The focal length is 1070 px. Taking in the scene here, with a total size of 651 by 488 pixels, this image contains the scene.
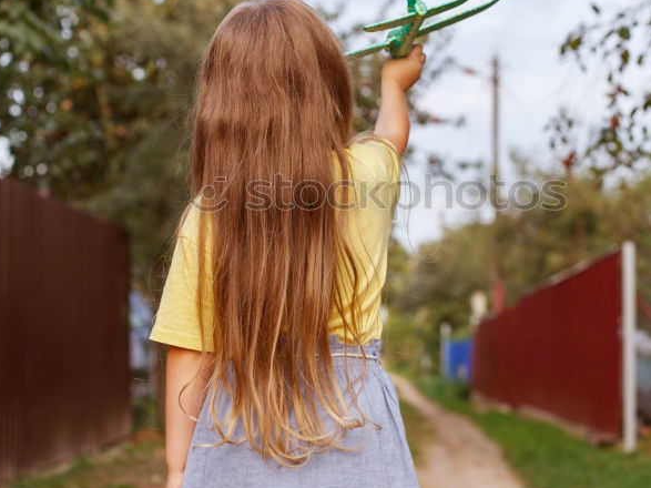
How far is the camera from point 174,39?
36.9ft

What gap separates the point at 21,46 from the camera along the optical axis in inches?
282

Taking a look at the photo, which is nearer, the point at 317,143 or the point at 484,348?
the point at 317,143

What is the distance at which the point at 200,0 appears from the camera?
11.4 m

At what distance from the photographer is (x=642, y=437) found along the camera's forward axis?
411 inches

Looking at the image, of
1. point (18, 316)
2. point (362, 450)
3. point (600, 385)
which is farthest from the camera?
point (600, 385)

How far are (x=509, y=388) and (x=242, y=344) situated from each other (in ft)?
55.1

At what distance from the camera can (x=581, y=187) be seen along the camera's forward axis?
63.7 feet

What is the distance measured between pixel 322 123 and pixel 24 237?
642 cm

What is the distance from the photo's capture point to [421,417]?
19.0m

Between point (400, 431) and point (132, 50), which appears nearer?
point (400, 431)

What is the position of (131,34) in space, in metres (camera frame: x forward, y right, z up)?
(11.48, -2.07, 2.23)

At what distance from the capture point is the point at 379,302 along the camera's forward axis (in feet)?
6.79

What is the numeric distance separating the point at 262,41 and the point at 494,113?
2329cm

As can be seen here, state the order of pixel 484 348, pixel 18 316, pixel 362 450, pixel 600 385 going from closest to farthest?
pixel 362 450, pixel 18 316, pixel 600 385, pixel 484 348

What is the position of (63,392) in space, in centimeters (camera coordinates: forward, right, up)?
(905, -216, -122)

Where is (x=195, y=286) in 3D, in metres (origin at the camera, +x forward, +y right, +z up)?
(2.00, -0.24, -0.08)

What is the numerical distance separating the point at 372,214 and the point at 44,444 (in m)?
7.04

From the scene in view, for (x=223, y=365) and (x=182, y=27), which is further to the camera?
(x=182, y=27)

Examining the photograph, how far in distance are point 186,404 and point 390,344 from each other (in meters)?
0.50

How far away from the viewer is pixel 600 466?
29.1 feet

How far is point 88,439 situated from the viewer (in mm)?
9898

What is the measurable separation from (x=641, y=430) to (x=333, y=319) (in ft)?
31.0
